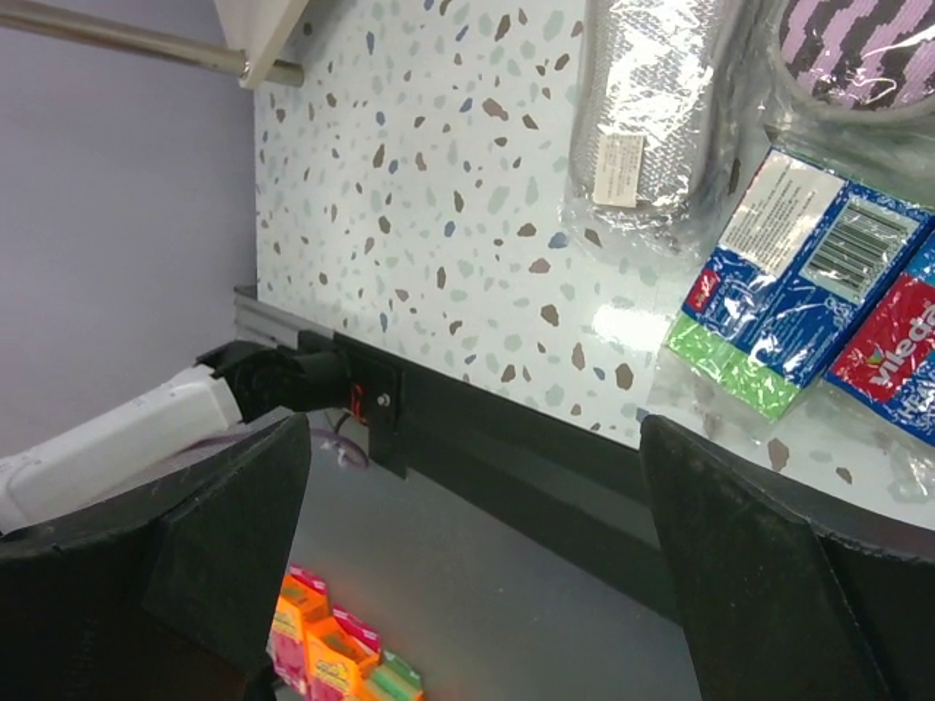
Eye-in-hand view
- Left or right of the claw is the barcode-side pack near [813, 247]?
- Hmm, right.
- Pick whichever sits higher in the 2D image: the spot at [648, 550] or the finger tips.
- In the 2D image, the finger tips appear higher than the spot at [648, 550].
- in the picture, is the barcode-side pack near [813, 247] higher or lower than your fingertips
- The barcode-side pack near [813, 247] is higher in the picture.
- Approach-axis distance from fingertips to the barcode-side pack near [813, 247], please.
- Approx. 0.123 meters.
